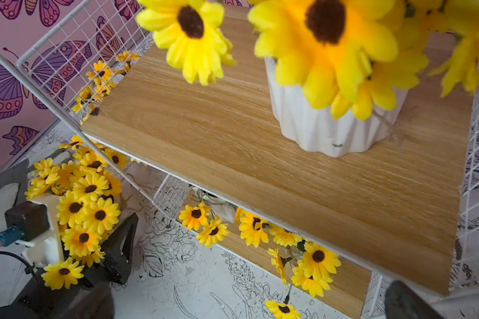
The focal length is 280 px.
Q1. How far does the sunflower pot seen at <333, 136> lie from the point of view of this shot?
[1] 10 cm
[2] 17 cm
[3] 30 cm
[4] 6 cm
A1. [2] 17 cm

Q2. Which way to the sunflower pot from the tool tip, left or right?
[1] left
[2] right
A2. [2] right

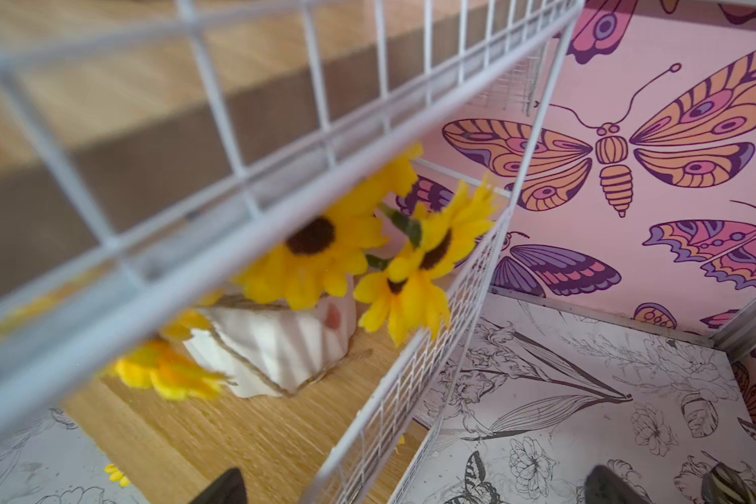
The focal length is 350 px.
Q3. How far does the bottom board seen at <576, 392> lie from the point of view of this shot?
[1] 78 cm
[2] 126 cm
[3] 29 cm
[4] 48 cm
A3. [4] 48 cm

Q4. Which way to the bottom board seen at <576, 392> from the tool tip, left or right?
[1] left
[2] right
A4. [2] right

